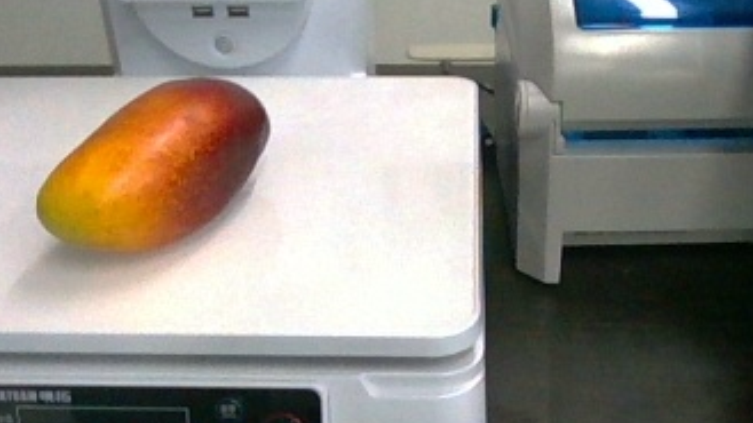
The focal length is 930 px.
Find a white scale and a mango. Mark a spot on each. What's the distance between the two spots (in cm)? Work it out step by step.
White scale: at (225, 348), depth ≈ 34.7 cm
Mango: at (168, 161), depth ≈ 37.5 cm
Gap in the image plane ≈ 7.9 cm
Depth gap = 37.5 - 34.7 = 2.8 cm
Distance = √(gap in the image plane² + depth gap²) = √(7.9² + 2.8²) = 8.4 cm
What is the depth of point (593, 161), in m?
0.499
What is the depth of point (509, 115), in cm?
55.1
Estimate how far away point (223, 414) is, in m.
0.353
